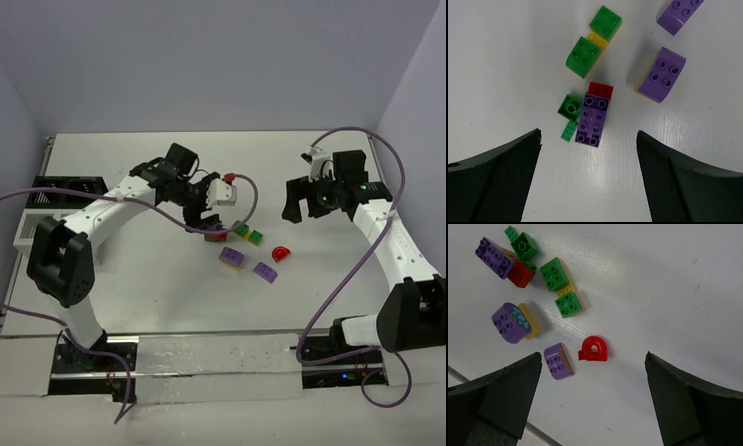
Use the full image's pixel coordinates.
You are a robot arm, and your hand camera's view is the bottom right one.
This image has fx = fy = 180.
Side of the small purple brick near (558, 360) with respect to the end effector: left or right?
I'd say left.
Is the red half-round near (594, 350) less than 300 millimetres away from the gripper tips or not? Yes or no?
Yes
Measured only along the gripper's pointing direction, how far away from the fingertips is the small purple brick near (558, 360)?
About 0.081 metres, forward only.
